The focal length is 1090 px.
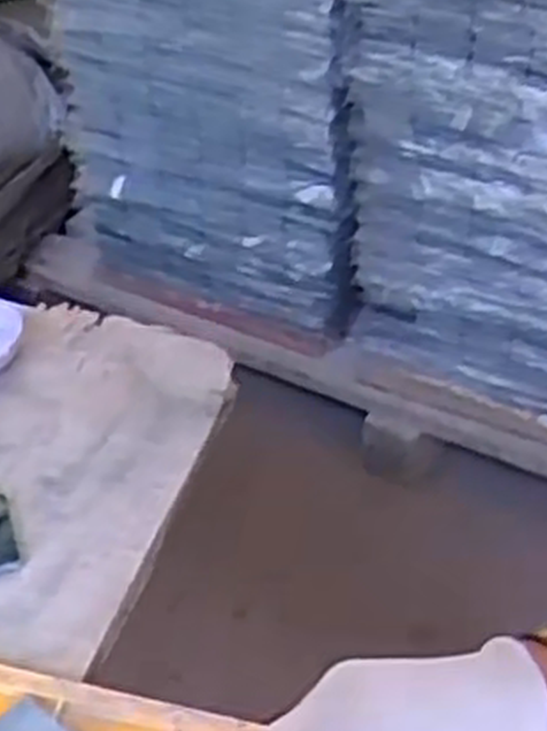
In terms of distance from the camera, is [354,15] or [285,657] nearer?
[354,15]

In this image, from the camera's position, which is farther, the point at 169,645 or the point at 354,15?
the point at 169,645

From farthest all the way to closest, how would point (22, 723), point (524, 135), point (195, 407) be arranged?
1. point (524, 135)
2. point (195, 407)
3. point (22, 723)

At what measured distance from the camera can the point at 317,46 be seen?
1040 millimetres

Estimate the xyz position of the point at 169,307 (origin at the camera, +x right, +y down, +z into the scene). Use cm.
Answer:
(-12.9, -7.3, 136.5)

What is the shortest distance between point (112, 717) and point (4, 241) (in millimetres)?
977

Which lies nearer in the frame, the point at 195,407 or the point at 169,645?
the point at 195,407

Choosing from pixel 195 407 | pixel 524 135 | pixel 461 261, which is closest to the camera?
pixel 195 407

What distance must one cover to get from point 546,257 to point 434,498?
1.027 feet

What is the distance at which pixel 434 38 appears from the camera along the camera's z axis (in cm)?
93.1

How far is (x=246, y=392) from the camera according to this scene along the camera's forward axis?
4.173ft

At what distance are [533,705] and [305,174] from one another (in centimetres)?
83.5

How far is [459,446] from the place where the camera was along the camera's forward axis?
1.21 meters

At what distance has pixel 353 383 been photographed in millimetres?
1247

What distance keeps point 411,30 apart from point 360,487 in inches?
20.10

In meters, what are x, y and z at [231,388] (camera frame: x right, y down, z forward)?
(-0.025, 0.014, 0.655)

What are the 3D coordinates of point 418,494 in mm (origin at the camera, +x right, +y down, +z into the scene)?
(160, 142, 1200)

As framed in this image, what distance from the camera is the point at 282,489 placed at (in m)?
1.22

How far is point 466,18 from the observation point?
0.90 meters

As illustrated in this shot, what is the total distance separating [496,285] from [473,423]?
0.594 ft

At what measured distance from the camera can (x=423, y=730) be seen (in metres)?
0.35

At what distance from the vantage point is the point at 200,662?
1098 mm

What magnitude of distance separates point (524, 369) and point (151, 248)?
48.0cm
